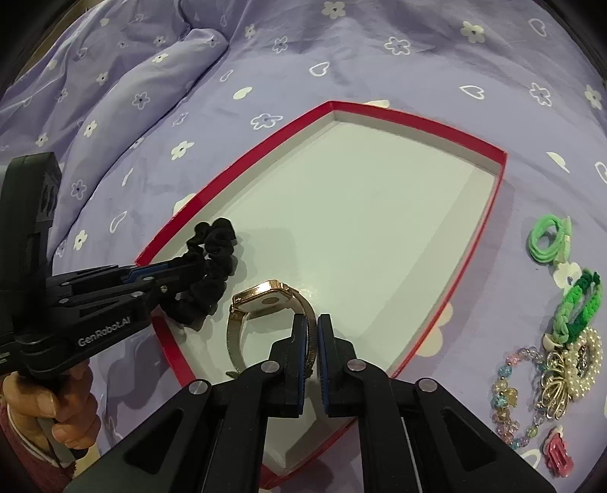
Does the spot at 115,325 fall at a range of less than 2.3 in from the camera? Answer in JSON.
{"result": false}
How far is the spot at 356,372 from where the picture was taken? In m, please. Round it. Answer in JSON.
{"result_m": 0.08}
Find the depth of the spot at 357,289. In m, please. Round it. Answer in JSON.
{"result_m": 0.14}
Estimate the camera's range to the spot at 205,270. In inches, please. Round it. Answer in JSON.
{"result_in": 7}
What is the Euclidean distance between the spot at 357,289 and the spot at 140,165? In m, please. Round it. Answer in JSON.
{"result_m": 0.43}
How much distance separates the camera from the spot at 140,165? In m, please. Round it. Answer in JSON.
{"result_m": 0.32}
